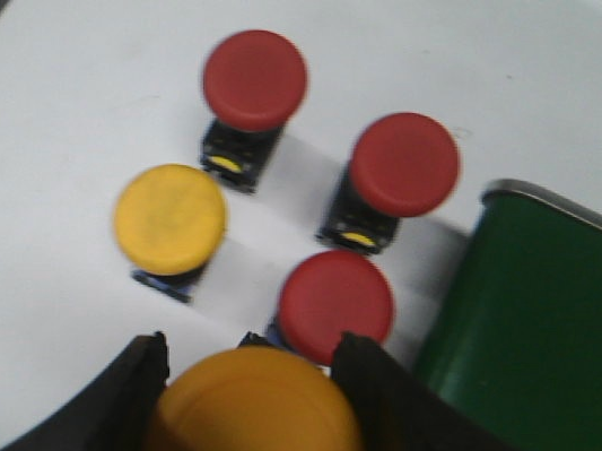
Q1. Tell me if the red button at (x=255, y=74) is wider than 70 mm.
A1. Nope

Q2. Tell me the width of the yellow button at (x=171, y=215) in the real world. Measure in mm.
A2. ~36 mm

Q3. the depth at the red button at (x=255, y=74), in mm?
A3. ~195 mm

